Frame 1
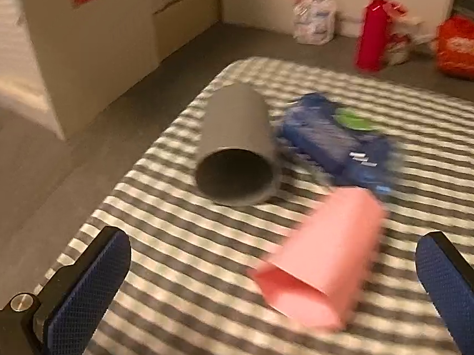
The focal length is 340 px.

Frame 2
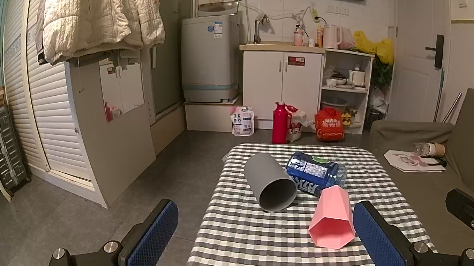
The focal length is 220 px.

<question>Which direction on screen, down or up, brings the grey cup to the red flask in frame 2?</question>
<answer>Up.</answer>
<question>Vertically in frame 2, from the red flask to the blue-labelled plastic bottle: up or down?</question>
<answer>Down.</answer>
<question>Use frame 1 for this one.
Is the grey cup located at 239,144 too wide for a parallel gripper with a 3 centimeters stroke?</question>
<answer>Yes.</answer>
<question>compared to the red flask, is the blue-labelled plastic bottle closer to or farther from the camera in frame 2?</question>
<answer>Closer.</answer>
